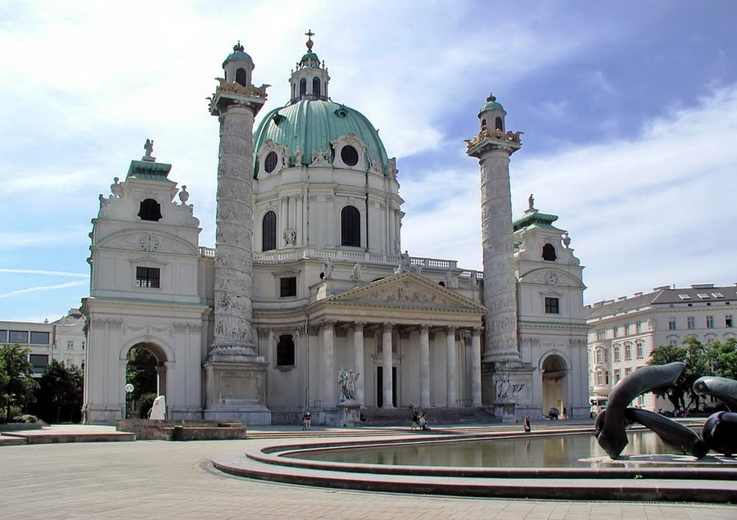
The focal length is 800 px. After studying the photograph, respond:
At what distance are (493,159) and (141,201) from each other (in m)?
26.3

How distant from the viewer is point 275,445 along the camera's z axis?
87.2 feet

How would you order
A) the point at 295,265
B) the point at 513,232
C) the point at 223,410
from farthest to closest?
the point at 513,232 → the point at 295,265 → the point at 223,410

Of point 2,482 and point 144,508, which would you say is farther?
point 2,482

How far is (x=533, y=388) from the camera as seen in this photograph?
6406 cm

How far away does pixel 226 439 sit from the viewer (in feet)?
111

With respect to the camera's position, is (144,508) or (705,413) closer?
(144,508)

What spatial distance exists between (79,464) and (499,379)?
40664mm

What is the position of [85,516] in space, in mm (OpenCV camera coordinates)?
(-4277, 3875, 12133)

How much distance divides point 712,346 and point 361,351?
129ft

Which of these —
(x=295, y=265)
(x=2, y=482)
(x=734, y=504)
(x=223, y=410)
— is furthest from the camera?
(x=295, y=265)

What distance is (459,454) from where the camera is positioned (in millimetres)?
24734

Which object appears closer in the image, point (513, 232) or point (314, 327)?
point (314, 327)

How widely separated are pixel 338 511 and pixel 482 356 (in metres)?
49.1

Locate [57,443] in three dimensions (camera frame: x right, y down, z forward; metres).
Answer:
(-11.76, 6.94, 30.36)

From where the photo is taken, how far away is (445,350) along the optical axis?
59.3 metres

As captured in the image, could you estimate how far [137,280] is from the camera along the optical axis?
52469 mm

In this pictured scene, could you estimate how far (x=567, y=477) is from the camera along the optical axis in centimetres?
1549

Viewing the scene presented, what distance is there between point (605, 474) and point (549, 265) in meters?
53.0

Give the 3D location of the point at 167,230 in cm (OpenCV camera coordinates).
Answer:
(-1343, -197, 5362)

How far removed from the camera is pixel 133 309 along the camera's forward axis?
171ft

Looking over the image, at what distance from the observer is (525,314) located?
65.2 meters

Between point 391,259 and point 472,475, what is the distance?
151ft
